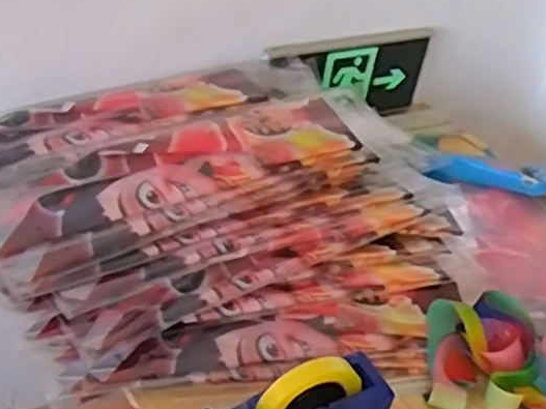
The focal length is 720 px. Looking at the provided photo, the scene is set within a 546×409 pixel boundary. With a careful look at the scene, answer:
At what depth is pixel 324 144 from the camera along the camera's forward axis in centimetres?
97.5

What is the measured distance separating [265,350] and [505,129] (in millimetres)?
892

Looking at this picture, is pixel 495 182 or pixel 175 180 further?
pixel 495 182

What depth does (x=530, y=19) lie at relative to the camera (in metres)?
1.409

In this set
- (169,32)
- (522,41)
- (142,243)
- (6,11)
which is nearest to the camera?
(142,243)

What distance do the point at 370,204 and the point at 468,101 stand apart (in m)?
0.556

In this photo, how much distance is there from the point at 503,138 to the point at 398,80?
0.351m

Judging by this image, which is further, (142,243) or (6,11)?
(6,11)

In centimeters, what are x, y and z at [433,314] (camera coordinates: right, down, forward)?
(20.7, 14.2, 93.0)

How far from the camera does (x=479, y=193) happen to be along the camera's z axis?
3.857 feet

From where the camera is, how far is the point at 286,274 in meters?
0.889

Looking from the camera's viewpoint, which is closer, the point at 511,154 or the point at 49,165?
the point at 49,165

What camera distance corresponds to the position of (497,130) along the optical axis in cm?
150.7

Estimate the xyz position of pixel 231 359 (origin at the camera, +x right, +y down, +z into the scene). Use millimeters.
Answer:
(-48, 178, 817)

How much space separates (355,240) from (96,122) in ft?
1.245

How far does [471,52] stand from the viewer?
1.399 metres

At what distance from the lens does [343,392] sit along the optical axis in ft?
2.307

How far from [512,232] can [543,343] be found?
0.725 feet

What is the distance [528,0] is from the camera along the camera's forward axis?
4.548 ft

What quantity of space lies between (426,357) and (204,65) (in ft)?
1.993

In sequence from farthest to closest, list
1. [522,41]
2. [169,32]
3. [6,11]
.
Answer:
[522,41]
[169,32]
[6,11]

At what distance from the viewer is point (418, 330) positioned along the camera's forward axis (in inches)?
36.02

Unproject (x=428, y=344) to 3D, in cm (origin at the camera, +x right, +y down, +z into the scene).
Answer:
(19.4, 17.5, 89.8)
